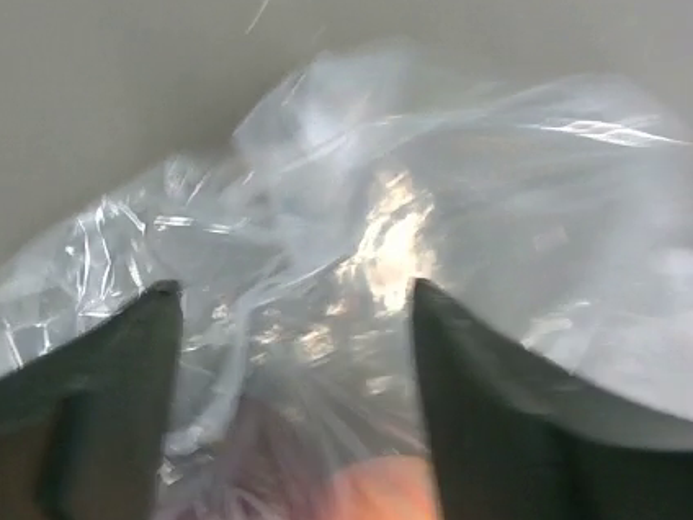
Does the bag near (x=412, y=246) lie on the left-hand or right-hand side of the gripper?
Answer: right
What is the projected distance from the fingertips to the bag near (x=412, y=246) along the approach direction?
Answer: 6.9 centimetres
